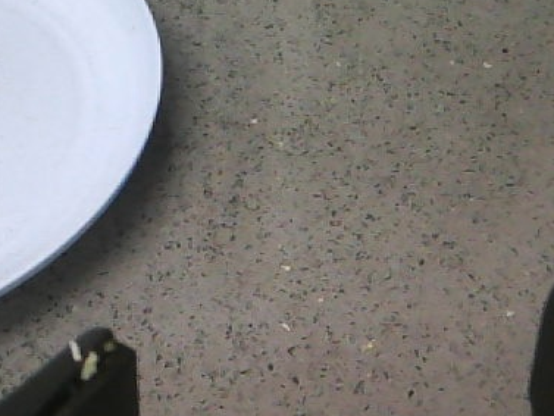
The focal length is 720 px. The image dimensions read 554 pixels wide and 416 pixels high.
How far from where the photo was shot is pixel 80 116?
0.311m

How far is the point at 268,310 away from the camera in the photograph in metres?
0.274

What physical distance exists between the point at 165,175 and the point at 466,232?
0.127m

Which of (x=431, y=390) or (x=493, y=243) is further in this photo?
(x=493, y=243)

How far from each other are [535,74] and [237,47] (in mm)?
145

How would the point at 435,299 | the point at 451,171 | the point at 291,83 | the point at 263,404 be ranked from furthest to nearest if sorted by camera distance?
the point at 291,83 → the point at 451,171 → the point at 435,299 → the point at 263,404

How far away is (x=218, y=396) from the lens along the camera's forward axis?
10.10 inches

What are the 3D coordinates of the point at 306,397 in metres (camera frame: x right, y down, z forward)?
(0.010, 0.066, 0.257)

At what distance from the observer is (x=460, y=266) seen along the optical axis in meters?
0.287

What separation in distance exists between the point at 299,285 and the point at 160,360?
58 mm

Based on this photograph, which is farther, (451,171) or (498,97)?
(498,97)

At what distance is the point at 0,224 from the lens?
28.4 centimetres

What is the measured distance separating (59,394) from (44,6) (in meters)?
0.285

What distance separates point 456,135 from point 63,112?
0.172m

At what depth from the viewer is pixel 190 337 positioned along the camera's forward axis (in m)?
0.267

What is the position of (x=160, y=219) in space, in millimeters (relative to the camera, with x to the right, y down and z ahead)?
(-46, 5, 293)

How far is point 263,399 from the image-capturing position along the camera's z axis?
25.7cm

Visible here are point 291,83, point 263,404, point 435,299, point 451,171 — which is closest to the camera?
point 263,404

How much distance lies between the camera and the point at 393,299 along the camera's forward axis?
0.279 metres

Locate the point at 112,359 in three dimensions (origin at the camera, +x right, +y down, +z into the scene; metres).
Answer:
(-0.023, 0.022, 0.106)

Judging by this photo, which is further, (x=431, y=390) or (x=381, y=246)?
(x=381, y=246)

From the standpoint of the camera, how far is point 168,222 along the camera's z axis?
293mm

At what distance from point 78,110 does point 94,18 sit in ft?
0.156
